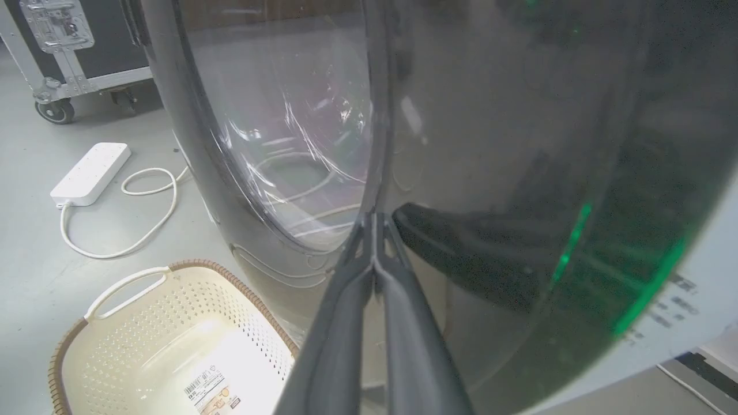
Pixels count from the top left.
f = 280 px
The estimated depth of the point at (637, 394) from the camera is 53.9 centimetres.
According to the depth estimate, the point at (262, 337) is 46.8 centimetres from the camera.
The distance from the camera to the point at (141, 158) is 83.4 centimetres.
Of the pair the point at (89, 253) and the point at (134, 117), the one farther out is the point at (134, 117).
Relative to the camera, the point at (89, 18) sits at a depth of 71.1 centimetres.
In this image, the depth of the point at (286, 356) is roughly 41.3 centimetres.
